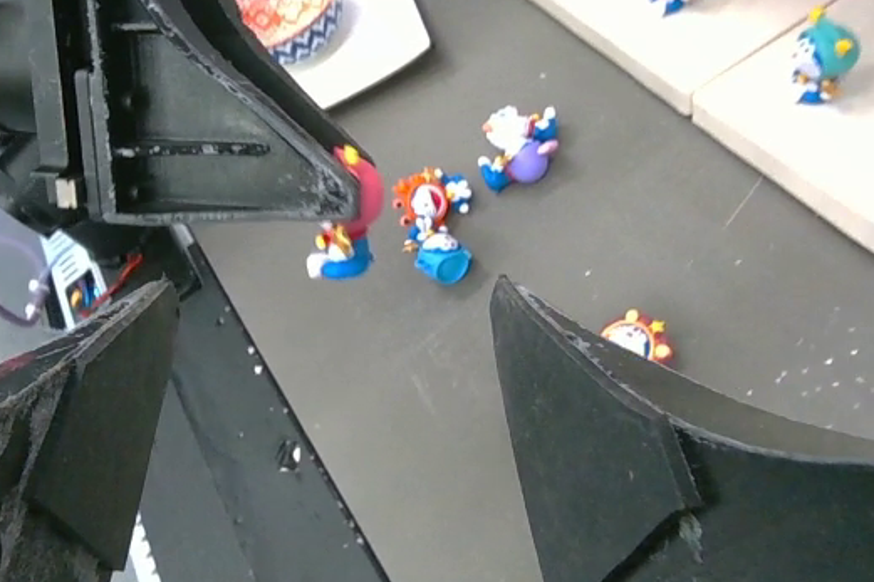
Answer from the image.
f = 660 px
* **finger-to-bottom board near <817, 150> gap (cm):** 31.9
